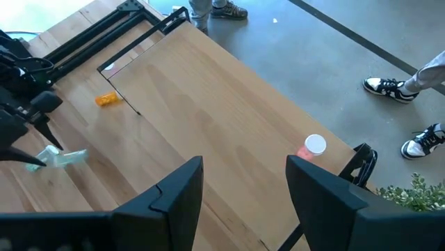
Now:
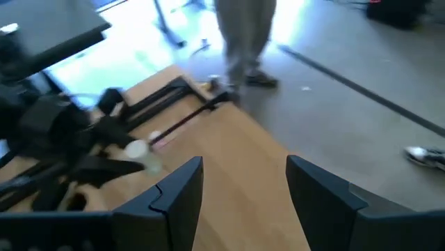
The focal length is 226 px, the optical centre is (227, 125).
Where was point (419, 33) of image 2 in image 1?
out of view
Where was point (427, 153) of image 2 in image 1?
[382, 82]
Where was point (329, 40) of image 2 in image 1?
out of view
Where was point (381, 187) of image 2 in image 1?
[339, 115]
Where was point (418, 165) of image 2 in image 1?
[373, 94]
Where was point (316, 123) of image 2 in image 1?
[284, 56]
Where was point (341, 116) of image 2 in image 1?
[307, 49]
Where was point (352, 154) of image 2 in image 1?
[316, 86]
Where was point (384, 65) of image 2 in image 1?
out of view
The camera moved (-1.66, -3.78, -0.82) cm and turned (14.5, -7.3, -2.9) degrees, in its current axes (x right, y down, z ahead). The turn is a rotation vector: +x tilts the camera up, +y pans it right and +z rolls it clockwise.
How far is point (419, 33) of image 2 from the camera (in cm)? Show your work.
In image 1: out of view, so can't triangulate
Estimated depth ≈ 210.0 cm
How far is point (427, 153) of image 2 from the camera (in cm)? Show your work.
In image 1: (382, 82)
Lens distortion: small
With the camera's turn undone = (382, 82) rotated by (-14.5, 7.3, 2.9) degrees = (427, 148)
Shift in y = 148 - 153 = -5 px, too small to triangulate
Estimated depth ≈ 134.4 cm
